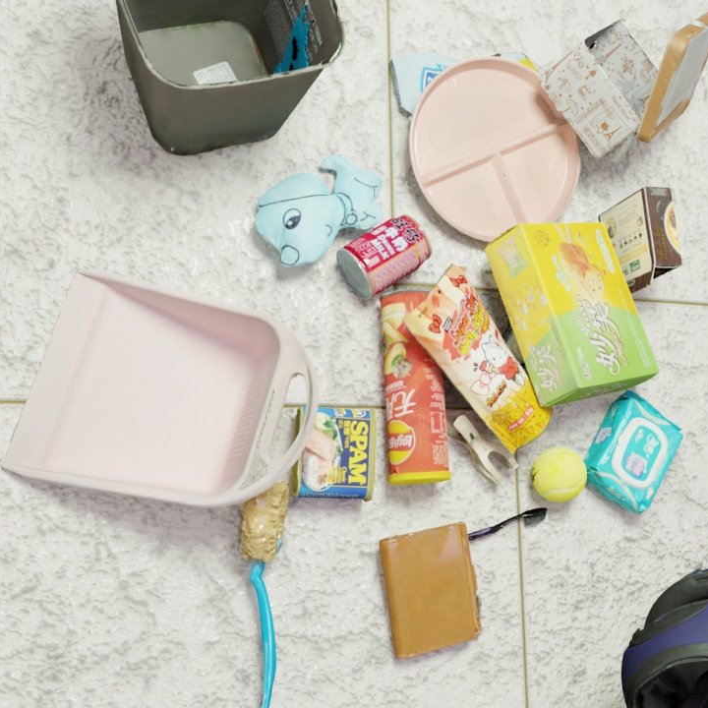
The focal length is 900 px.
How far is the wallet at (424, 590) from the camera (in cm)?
100.3
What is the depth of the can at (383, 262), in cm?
104.1
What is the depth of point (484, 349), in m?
1.00
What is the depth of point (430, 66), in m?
1.12
